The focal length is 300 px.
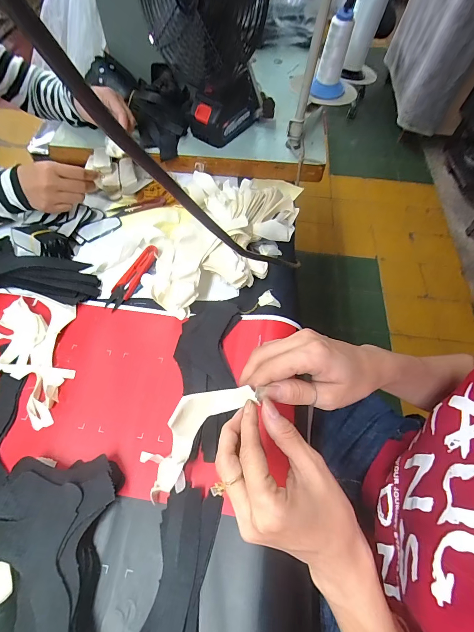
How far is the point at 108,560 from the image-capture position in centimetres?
29.1

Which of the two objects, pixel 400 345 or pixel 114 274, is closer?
pixel 114 274

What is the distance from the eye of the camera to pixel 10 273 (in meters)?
0.41

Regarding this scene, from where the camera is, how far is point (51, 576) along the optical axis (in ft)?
0.86

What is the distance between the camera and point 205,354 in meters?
0.38

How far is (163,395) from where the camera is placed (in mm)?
374

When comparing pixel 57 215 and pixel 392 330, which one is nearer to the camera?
pixel 57 215

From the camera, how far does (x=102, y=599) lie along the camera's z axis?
0.903 feet

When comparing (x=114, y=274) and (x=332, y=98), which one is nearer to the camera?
(x=114, y=274)

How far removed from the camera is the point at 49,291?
0.42m

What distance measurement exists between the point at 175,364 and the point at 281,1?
0.94m

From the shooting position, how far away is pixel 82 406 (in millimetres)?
361

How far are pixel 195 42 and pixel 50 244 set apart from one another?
0.37 m

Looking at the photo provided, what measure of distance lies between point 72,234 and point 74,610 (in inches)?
18.28

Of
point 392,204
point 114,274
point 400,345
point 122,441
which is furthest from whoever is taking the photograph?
point 392,204

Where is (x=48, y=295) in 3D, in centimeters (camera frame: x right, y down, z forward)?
(-26.2, -2.7, 41.6)

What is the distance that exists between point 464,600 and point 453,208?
1890 mm

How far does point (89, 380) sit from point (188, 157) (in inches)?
17.31

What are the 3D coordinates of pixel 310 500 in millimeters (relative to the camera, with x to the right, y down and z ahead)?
(49, 124, 205)

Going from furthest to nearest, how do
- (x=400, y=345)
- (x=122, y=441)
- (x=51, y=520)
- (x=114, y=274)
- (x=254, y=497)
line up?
(x=400, y=345), (x=114, y=274), (x=122, y=441), (x=51, y=520), (x=254, y=497)

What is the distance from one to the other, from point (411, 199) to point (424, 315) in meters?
0.72

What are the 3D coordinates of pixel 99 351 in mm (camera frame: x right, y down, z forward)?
(-182, 48, 398)

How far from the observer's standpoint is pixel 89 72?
0.59 metres
